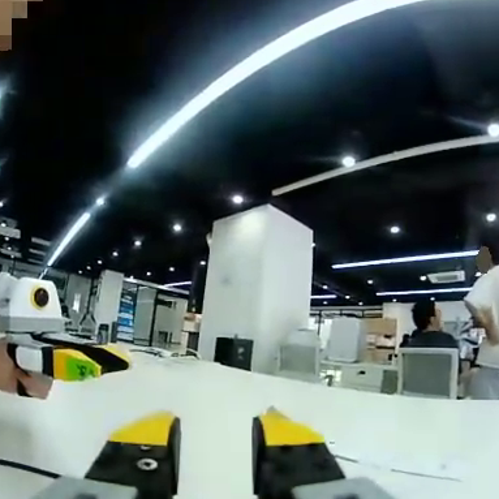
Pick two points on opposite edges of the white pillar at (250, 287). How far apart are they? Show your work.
Physical span ≈ 133.3 cm
Opposite edges: (206, 282), (309, 294)
Span in pixels = √((309 − 206)² + (294 − 282)²) = 104 px
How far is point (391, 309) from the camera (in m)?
5.065
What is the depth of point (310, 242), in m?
3.596
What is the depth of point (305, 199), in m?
3.304
